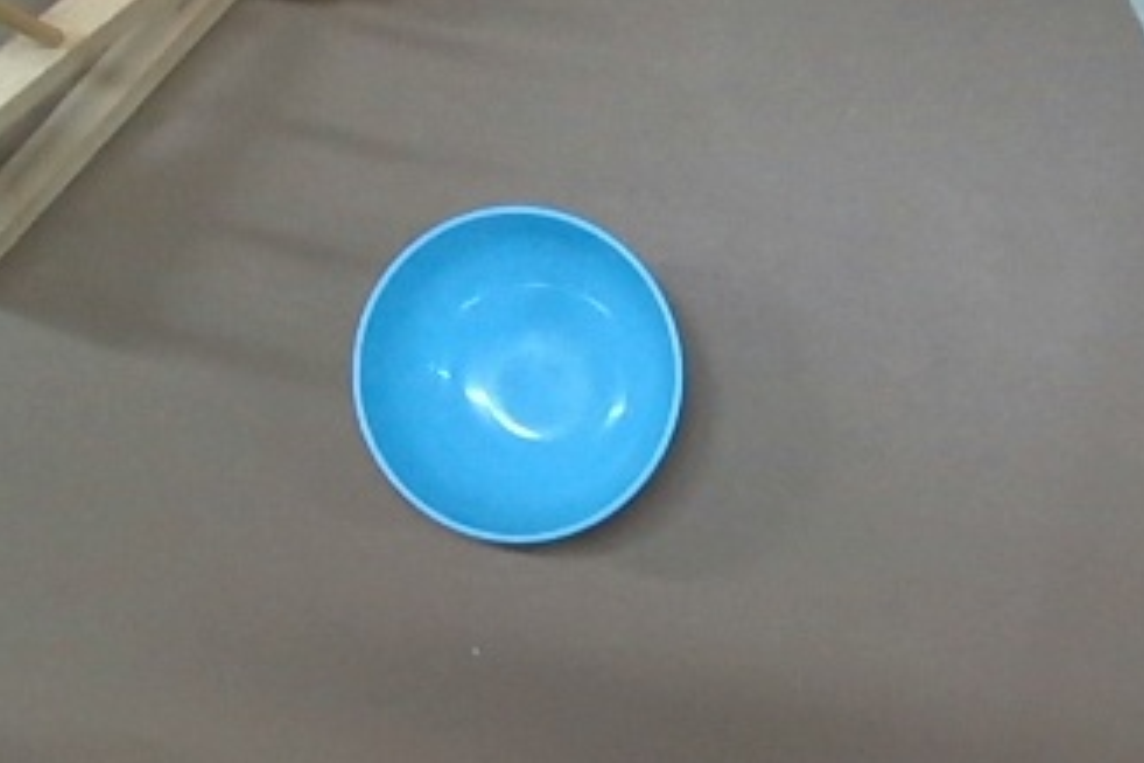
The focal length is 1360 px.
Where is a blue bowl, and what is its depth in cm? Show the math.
Position in the image: (519, 358)
Edges: (516, 208), (516, 540)
Span in pixels = 540 - 208 = 332 px
Real span ≈ 13.6 cm
Distance = focal length × real span / span in pixels = 1360 × 13.6 / 332 = 55.7 cm
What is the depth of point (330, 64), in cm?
59.5
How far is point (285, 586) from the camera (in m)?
0.610
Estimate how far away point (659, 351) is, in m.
0.559
